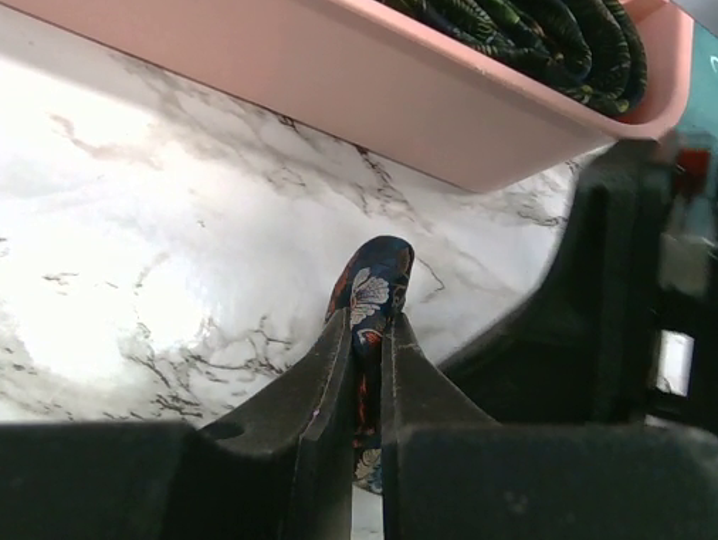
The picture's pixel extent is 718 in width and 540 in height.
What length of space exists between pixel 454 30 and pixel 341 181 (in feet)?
0.260

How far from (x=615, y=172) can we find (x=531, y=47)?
100 millimetres

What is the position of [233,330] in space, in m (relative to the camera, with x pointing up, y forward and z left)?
(-0.020, 0.190, 0.042)

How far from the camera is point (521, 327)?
127mm

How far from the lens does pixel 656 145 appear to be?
0.114 m

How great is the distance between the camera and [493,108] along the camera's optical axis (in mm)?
159

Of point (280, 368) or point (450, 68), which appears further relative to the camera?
point (280, 368)

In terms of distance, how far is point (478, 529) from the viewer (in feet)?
0.098

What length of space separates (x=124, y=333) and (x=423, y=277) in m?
0.107

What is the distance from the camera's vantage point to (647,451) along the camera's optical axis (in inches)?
1.26

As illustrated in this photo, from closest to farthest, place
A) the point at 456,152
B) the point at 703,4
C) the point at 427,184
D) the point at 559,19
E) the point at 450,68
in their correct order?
the point at 703,4 → the point at 450,68 → the point at 559,19 → the point at 456,152 → the point at 427,184

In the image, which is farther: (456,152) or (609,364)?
(456,152)

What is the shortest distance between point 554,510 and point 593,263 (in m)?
0.090

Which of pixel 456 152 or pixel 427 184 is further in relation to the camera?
pixel 427 184

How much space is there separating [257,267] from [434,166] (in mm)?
76

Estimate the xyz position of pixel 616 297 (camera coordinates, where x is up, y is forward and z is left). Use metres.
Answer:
(-0.005, 0.105, -0.050)

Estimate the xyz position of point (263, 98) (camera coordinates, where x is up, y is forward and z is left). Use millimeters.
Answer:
(60, 196, 34)

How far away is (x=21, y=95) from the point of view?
0.183m

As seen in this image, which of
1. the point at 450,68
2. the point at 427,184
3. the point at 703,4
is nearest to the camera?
the point at 703,4

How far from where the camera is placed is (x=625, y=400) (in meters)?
0.111

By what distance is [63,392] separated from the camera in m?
0.171

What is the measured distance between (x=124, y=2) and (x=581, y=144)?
0.460 feet

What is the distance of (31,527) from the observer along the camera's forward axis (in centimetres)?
3.2
